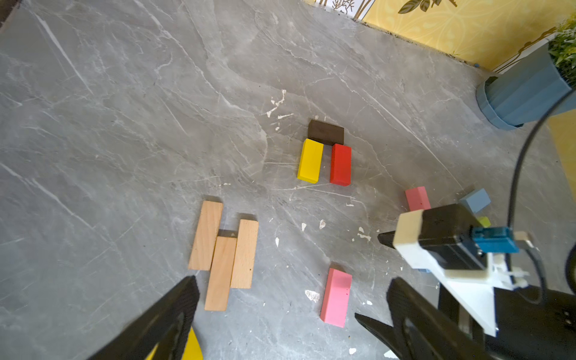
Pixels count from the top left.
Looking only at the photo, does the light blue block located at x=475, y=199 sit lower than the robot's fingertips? no
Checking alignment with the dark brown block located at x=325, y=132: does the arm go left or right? right
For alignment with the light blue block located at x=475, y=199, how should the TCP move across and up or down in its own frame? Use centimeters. 35 right; 12 down
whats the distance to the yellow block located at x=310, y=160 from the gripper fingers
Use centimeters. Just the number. 23
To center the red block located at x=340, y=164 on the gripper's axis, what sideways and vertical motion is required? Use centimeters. 8 right; 4 down
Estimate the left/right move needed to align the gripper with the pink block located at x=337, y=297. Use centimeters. 6 right
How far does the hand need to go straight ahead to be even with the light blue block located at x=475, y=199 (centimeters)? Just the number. 26
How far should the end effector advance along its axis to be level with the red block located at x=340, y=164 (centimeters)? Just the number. 23
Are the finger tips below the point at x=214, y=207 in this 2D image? yes
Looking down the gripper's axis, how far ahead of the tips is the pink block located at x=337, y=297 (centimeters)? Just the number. 10
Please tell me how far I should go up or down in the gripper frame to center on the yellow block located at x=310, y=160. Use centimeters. 3 down
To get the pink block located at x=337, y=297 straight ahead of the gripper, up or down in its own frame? down
